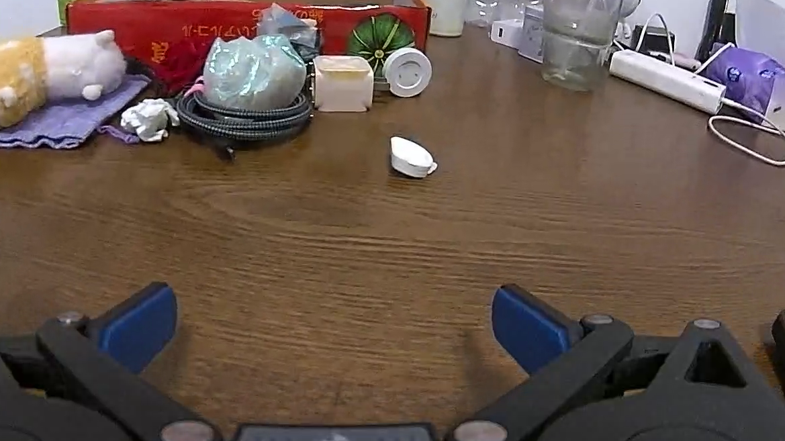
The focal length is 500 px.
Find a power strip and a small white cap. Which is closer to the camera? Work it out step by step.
Power strip: pixel (667, 82), depth: about 47.3 cm
Small white cap: pixel (410, 156), depth: about 28.2 cm
Compare the depths: 28.2 < 47.3
Closer: small white cap
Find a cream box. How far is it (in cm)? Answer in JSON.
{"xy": [343, 82], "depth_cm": 35.5}
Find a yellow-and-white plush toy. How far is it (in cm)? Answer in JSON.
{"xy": [39, 75], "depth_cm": 31.4}
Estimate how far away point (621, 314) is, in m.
0.187
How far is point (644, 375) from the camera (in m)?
0.077
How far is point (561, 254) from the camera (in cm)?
22.5
